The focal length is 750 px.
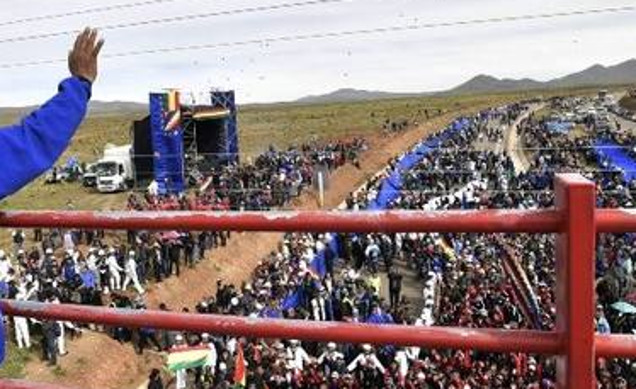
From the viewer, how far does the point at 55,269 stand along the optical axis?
68.5 ft

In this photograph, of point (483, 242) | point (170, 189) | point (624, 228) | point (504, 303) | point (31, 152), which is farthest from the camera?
point (170, 189)

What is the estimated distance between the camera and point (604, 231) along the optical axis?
1.59 m

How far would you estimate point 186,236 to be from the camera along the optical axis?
26.8 meters

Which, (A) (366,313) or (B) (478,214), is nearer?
(B) (478,214)

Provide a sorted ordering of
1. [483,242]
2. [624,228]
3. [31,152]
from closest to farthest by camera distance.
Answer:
[624,228]
[31,152]
[483,242]

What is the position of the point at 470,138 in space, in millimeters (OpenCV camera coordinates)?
(12395, -4567, 61355)

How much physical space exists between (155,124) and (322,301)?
65.1ft

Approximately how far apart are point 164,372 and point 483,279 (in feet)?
29.2

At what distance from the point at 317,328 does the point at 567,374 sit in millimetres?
588

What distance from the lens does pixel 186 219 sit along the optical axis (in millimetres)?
1979

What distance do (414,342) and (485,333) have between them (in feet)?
0.54

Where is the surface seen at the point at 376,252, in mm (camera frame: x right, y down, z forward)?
(1938, 1917, 24835)

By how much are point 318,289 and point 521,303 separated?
613 cm

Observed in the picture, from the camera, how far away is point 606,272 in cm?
1823

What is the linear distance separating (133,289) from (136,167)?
65.1ft

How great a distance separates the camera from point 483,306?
54.3ft

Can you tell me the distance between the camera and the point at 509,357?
12943 mm

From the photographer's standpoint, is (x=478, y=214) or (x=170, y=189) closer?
(x=478, y=214)

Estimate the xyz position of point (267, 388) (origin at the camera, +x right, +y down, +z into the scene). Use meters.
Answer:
(-0.89, 3.44, 13.24)

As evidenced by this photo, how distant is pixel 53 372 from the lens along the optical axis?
17642 millimetres

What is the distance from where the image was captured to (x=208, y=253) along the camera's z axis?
2837 centimetres

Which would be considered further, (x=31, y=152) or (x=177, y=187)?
(x=177, y=187)
